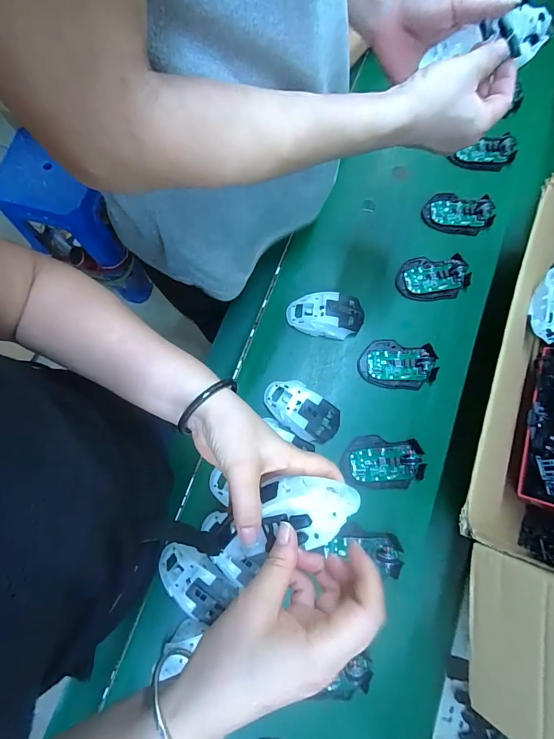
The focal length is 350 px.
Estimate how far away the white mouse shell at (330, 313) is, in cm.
54.0
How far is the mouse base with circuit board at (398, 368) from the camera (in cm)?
53.4
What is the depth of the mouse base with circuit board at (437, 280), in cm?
56.4
